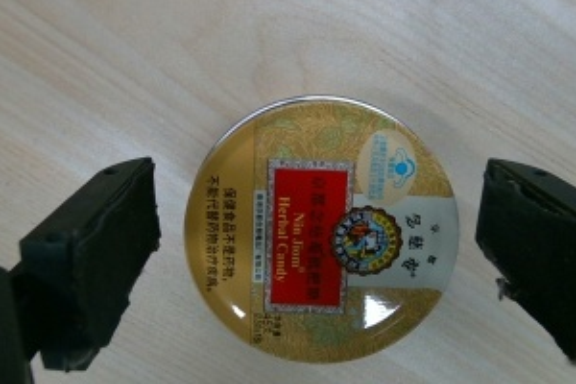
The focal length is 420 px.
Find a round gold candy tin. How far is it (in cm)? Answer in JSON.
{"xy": [321, 221], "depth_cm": 10.5}
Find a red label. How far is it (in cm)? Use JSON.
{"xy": [310, 192], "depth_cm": 10.4}
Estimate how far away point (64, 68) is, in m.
0.123
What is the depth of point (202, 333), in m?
0.136
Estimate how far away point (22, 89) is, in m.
0.124
